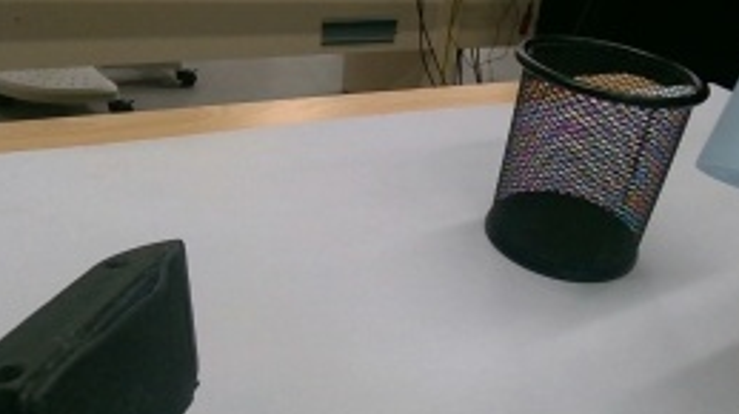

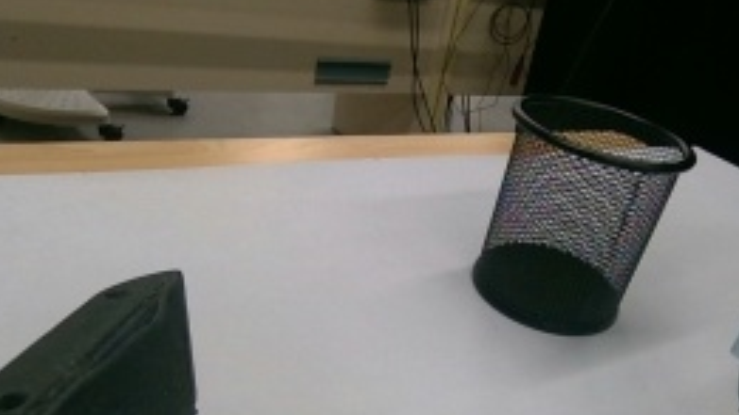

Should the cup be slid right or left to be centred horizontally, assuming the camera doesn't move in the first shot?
Left.
